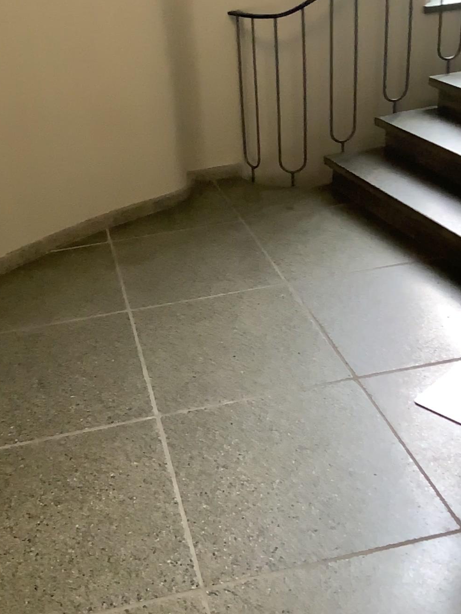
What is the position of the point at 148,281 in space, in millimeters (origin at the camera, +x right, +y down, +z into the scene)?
(-356, -112, 3220)

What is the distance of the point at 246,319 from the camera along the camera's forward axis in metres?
2.88

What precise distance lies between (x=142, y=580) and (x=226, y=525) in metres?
0.27

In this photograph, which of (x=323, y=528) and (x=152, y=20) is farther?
(x=152, y=20)

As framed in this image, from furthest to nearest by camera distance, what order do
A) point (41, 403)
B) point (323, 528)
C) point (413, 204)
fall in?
point (413, 204), point (41, 403), point (323, 528)

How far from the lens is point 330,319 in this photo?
9.34ft

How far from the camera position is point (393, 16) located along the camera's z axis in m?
4.18

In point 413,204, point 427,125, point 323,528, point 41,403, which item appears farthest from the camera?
point 427,125

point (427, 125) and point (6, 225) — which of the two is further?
point (427, 125)

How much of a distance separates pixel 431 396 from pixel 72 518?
116 centimetres

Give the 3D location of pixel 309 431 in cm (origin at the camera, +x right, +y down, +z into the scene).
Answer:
(24, 38, 229)

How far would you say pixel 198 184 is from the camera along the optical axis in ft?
13.9

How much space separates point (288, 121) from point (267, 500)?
9.03 ft

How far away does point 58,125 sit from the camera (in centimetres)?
342

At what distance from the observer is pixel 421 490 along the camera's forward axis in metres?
2.04

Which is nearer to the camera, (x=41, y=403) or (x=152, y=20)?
(x=41, y=403)

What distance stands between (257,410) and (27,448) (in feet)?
2.40

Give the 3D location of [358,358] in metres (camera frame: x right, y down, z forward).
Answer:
(0.44, 0.18, 2.61)

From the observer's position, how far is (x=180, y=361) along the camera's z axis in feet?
8.73

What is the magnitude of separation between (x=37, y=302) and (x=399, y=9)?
8.75 ft

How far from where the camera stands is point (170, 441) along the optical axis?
7.49ft

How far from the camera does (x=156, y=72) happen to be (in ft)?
12.0

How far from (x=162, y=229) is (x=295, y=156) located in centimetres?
108
